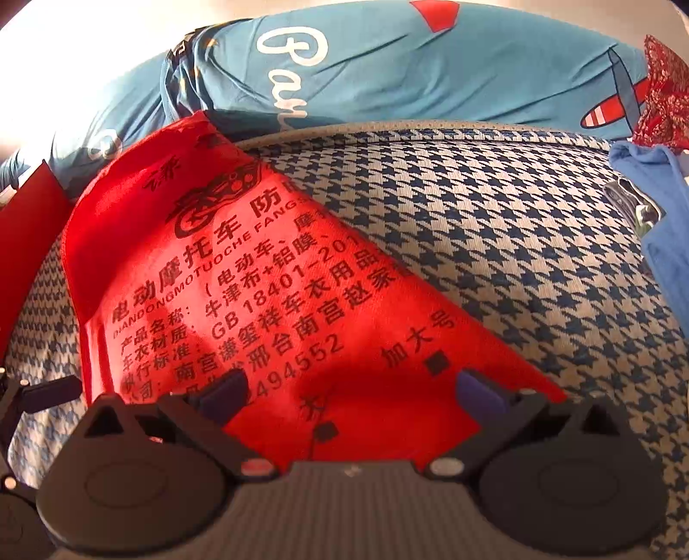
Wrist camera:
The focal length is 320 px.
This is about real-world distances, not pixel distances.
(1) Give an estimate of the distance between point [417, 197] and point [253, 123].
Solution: 233 millimetres
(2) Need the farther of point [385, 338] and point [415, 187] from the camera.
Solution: point [415, 187]
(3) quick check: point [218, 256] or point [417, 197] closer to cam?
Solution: point [218, 256]
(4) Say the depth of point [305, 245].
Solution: 194 millimetres
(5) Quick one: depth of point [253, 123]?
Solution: 340 millimetres
